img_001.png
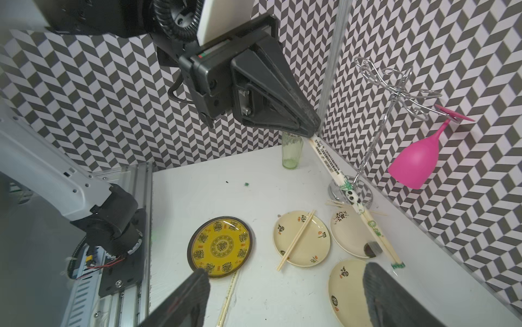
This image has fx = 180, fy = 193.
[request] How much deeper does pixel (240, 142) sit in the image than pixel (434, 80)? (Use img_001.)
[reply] approximately 308mm
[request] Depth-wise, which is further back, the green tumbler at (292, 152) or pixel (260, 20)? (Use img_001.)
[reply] the green tumbler at (292, 152)
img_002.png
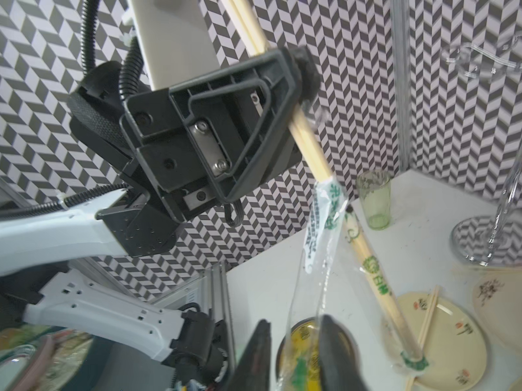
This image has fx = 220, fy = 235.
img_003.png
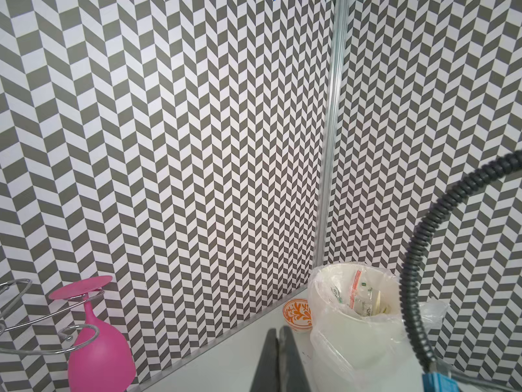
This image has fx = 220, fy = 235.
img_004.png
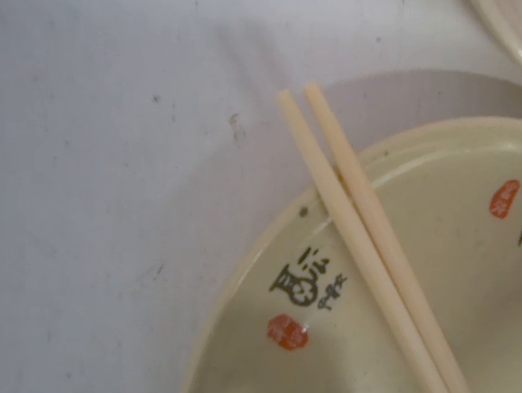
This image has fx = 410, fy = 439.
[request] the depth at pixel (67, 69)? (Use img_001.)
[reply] approximately 441mm
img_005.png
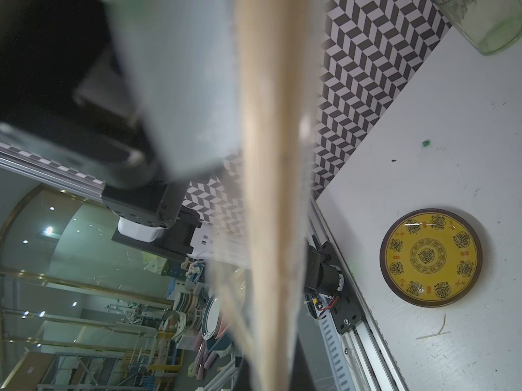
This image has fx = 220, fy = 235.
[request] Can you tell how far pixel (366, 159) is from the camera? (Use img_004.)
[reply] approximately 96mm
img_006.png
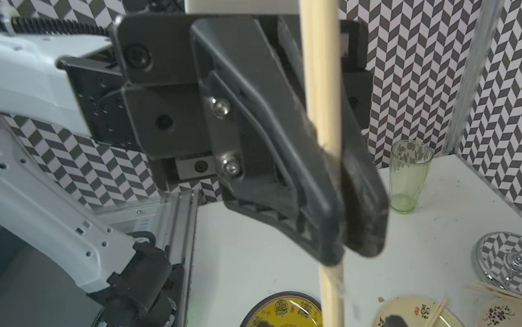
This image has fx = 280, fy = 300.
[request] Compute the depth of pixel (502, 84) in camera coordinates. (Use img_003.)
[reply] approximately 431mm
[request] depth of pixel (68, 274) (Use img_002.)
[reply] approximately 340mm
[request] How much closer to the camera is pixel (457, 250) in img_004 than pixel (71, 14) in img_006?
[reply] 429mm
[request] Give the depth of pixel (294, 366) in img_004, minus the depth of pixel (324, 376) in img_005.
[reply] -324mm
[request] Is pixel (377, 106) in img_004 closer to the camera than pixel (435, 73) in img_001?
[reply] yes
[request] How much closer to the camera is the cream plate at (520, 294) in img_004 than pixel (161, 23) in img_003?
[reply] 298mm
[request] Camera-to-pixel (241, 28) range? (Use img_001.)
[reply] approximately 149mm
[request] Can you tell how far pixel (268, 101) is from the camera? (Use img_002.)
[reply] approximately 85mm
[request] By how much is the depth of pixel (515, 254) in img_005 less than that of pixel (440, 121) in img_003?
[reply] 245mm
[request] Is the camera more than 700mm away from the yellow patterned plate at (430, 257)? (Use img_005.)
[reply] no
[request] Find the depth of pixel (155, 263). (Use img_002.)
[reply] approximately 674mm
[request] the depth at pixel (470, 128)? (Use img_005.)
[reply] approximately 370mm
